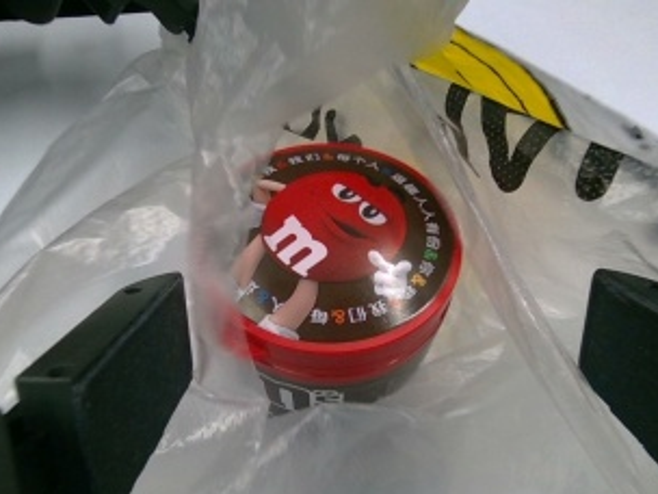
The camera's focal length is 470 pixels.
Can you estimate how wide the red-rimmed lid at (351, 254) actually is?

47 mm

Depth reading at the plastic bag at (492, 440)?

160 mm

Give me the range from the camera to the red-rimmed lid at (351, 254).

107 mm

